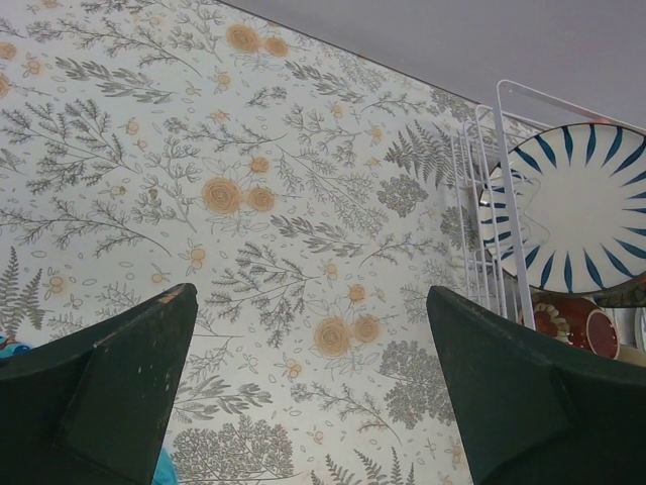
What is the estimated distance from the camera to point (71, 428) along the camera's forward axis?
0.074 meters

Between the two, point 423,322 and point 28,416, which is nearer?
point 28,416

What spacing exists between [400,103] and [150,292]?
393mm

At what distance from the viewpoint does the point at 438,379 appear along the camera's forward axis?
439mm

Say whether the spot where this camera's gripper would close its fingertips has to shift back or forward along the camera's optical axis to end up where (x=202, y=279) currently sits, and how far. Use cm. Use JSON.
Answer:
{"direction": "forward", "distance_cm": 22.2}

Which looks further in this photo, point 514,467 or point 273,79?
point 273,79

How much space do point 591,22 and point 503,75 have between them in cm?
11.3

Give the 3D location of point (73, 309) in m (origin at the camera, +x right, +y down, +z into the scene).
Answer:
(-0.200, 0.053, 0.325)

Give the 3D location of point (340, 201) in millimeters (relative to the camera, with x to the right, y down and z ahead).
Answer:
(29, -51, 453)

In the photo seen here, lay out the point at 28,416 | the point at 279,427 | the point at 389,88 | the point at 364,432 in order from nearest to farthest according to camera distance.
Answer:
the point at 28,416, the point at 279,427, the point at 364,432, the point at 389,88

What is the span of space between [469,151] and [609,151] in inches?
6.50

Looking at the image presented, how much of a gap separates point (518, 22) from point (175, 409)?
58.1 centimetres

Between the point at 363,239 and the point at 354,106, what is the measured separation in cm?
17.6

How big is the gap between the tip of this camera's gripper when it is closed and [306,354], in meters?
0.256

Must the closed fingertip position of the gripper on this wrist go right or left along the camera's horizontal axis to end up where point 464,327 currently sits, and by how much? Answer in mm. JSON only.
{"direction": "right", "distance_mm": 45}

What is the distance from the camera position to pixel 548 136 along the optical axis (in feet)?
1.579

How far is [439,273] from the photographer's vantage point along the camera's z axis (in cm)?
48.0

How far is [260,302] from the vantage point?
386 millimetres

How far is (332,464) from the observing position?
371 millimetres

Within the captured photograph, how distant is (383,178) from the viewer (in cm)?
48.5

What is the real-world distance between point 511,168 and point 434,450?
0.349 m

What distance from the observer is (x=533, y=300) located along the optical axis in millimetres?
476

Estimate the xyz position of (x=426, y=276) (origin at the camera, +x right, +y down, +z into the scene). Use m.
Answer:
(0.132, 0.036, 0.471)

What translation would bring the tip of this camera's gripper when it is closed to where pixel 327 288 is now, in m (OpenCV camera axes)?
(0.014, 0.026, 0.268)

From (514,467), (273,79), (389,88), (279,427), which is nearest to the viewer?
(514,467)

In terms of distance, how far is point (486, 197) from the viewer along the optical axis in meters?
0.521

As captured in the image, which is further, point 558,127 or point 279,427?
point 558,127
